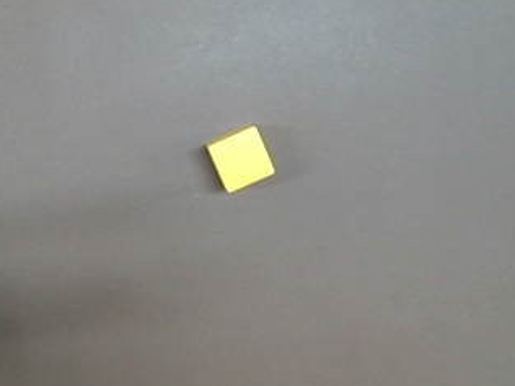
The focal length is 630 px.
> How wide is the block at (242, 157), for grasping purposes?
5.4 centimetres
